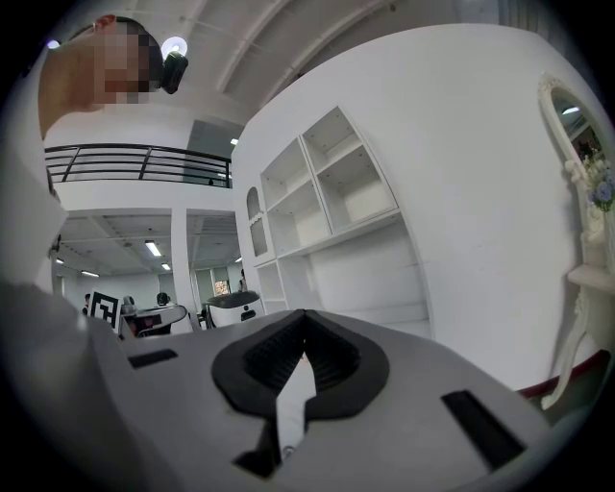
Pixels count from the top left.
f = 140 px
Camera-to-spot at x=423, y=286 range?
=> 585 mm
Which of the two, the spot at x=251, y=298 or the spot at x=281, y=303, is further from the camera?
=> the spot at x=251, y=298
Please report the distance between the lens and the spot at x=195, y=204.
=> 1812 mm
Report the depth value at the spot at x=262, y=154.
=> 1526 mm
